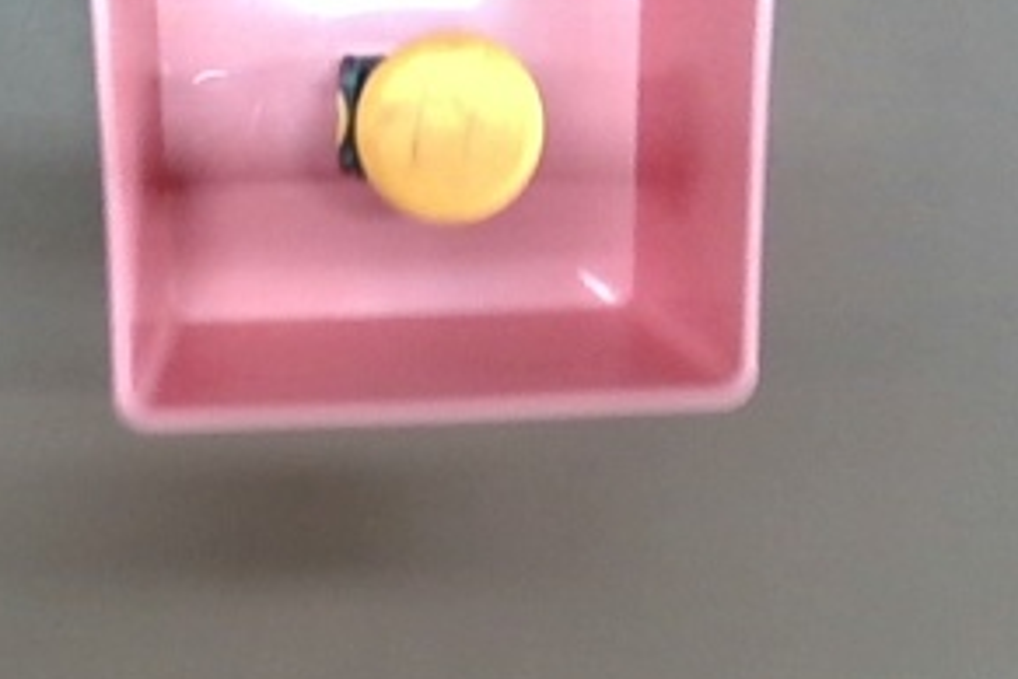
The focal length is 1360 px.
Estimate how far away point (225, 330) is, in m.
0.358
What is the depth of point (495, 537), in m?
0.386
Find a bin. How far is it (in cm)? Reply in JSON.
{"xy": [711, 166], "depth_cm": 32.3}
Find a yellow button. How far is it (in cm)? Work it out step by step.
Location: (449, 127)
Endpoints: (351, 131), (543, 131)
Apparent size = 543 - 351 = 192 px
True size ~ 3.9 cm
Distance = focal length * true size / apparent size = 1360 * 3.9 / 192 = 27.6 cm
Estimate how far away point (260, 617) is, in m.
0.385
